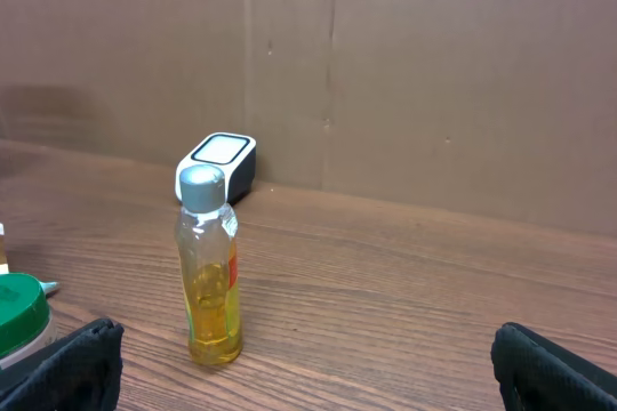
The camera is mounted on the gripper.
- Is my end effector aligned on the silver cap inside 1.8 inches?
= Nope.
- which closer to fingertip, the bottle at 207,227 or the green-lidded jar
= bottle
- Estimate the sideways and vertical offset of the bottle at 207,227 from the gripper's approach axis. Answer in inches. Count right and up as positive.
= -3.1, -2.1
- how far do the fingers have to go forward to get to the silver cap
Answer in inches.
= 6.5
